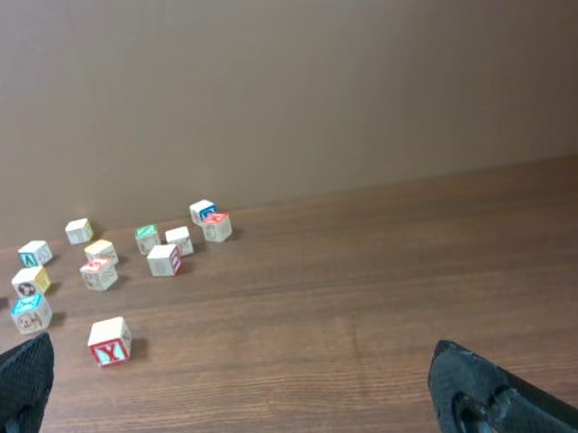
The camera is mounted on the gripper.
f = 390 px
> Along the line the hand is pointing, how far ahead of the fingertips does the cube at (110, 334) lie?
Around 21.4 cm.
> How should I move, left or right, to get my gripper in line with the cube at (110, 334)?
Left.
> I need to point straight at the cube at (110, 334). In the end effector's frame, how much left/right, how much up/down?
Left by 12.5 cm / down by 18.3 cm.
